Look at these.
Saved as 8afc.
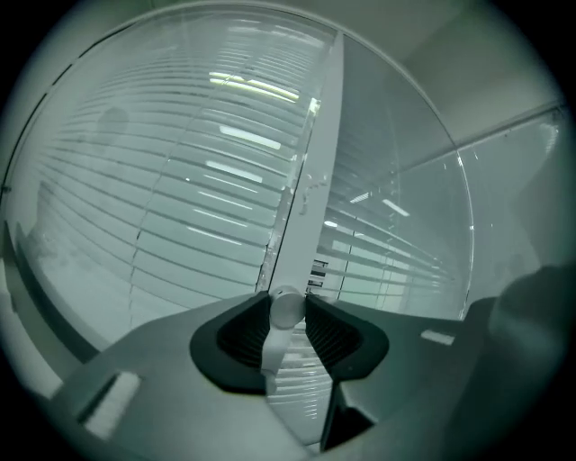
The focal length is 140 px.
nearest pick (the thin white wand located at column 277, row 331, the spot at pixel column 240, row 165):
the thin white wand located at column 277, row 331
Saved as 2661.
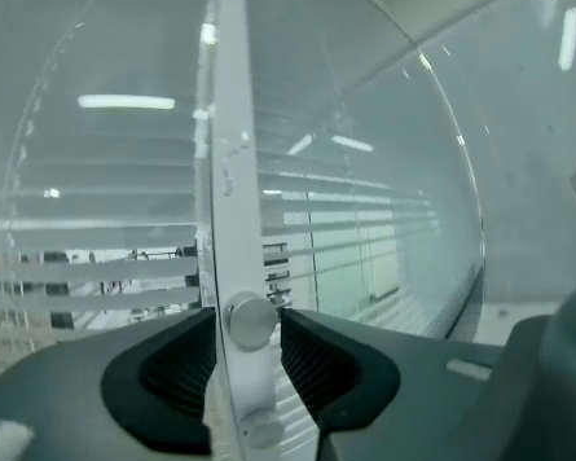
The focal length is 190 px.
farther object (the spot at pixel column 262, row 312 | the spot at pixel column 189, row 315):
the spot at pixel column 262, row 312
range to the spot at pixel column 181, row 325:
3.0in
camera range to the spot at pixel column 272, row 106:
7.0in
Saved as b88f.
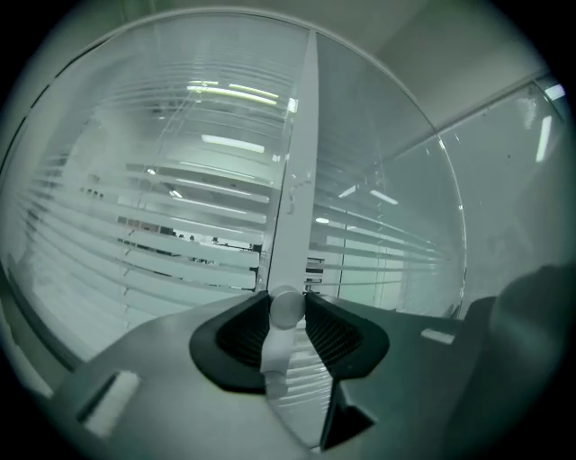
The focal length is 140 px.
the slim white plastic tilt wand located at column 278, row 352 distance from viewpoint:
4.1in
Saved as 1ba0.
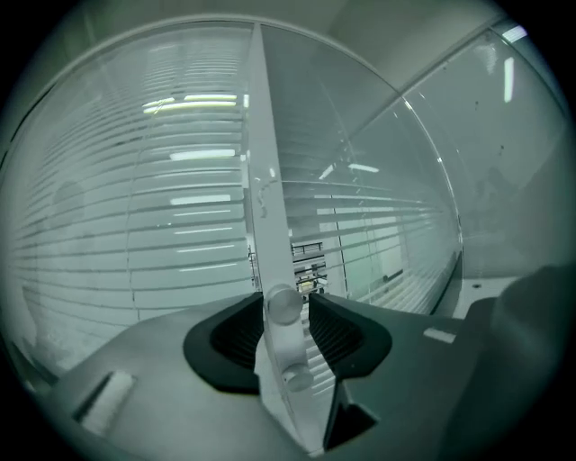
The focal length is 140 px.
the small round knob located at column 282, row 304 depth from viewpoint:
4.2in
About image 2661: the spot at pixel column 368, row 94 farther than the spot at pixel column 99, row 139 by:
8.6in
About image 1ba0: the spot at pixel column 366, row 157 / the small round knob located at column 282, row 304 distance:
12.1in
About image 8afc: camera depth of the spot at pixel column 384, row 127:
8.8in
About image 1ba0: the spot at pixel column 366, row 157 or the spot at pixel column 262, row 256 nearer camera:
the spot at pixel column 262, row 256
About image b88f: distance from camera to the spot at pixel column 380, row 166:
9.0in
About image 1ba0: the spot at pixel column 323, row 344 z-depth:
2.7in
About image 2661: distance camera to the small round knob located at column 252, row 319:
4.2in
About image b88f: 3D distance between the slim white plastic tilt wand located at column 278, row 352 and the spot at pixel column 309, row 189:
6.4in
